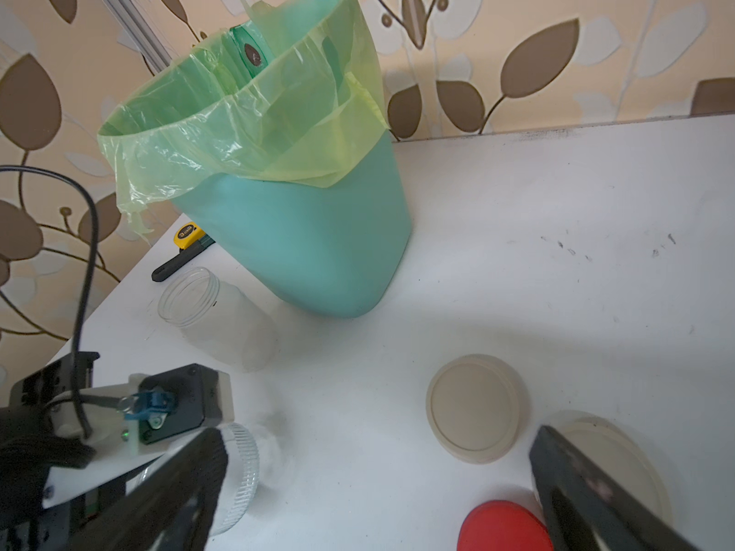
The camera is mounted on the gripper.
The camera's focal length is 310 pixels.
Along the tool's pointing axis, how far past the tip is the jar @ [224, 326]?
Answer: approx. 20.8 cm
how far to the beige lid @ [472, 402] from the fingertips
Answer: approx. 21.2 cm
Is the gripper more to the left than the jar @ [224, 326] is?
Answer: no
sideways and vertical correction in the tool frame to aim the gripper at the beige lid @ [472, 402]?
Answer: right by 8.7 cm, down by 13.6 cm
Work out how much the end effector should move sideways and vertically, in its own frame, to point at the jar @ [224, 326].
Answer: left by 16.4 cm, down by 11.1 cm
